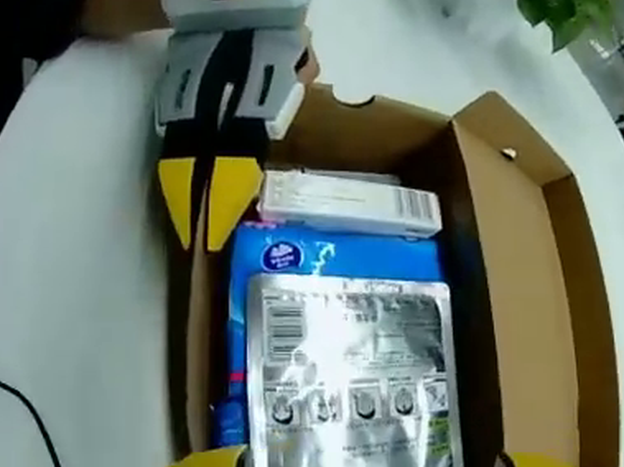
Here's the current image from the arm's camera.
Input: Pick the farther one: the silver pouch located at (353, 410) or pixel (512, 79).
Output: Pixel (512, 79)
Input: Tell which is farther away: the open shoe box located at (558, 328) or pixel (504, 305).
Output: The open shoe box located at (558, 328)
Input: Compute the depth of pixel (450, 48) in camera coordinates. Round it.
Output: 47 centimeters
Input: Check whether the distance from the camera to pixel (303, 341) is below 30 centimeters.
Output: Yes
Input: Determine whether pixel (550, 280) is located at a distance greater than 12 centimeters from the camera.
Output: Yes
